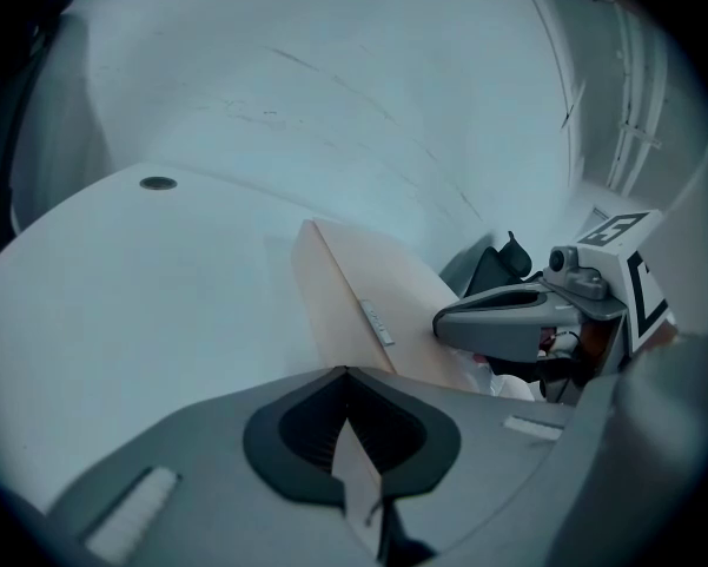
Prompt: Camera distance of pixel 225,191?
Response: approximately 0.288 m

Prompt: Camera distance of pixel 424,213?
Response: approximately 0.620 m

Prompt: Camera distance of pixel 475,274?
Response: approximately 0.828 m

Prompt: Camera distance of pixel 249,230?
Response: approximately 0.247 m

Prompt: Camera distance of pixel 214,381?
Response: approximately 0.110 m

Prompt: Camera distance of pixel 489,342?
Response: approximately 0.098 m

